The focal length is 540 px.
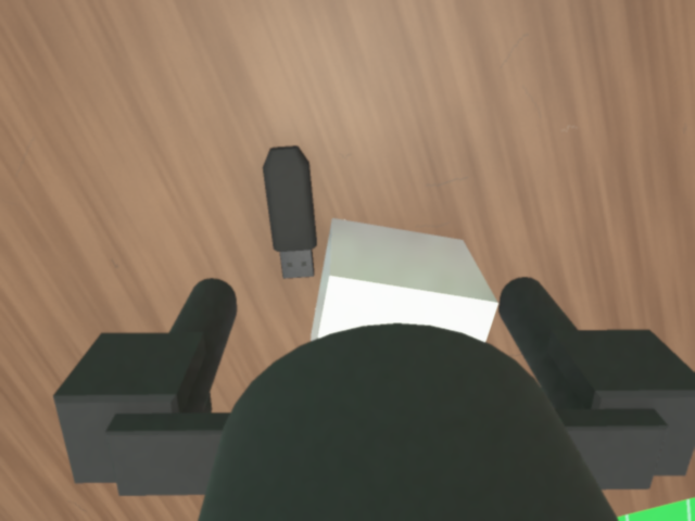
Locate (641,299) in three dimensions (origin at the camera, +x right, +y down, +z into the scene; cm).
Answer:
(11.9, 1.6, 22.0)

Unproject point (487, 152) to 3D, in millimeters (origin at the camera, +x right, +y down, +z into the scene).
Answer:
(50, -39, 195)

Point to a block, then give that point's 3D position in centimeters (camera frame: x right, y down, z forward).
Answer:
[400, 281], at (1.6, 0.6, 16.3)

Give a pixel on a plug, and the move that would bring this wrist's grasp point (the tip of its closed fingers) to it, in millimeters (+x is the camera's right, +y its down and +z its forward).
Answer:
(291, 210), offset (-26, -30, 29)

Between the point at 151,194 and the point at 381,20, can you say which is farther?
the point at 151,194

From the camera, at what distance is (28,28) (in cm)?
17.7

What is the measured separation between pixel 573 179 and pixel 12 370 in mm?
240

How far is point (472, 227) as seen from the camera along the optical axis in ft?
0.678

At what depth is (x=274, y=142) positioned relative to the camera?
0.633 ft

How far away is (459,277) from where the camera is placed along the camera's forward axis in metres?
0.175

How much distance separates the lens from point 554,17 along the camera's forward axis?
17.8 centimetres

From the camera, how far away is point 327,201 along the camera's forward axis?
20.2 cm

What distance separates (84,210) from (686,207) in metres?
0.226

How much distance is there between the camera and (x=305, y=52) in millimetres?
181

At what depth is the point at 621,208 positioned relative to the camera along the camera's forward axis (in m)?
0.204

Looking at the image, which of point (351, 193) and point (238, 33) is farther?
point (351, 193)

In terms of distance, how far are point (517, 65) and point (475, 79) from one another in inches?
0.58

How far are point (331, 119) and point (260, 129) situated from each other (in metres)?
0.025

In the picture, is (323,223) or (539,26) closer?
(539,26)
